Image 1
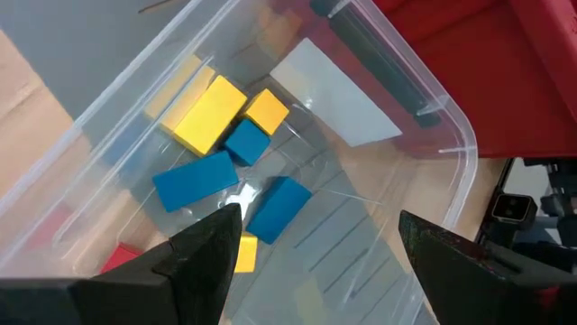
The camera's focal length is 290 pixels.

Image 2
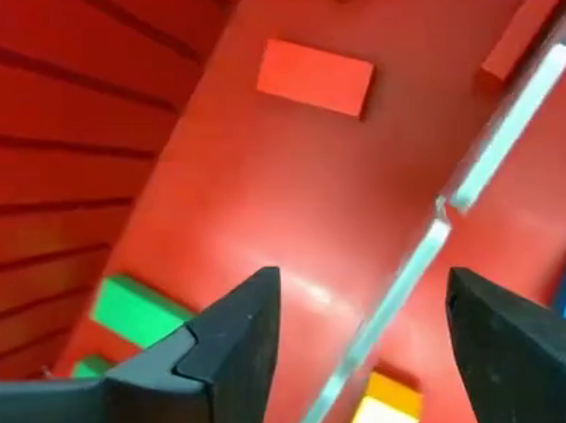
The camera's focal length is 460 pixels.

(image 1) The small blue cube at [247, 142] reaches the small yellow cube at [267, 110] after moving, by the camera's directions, 17 mm right, 31 mm up and 11 mm forward.
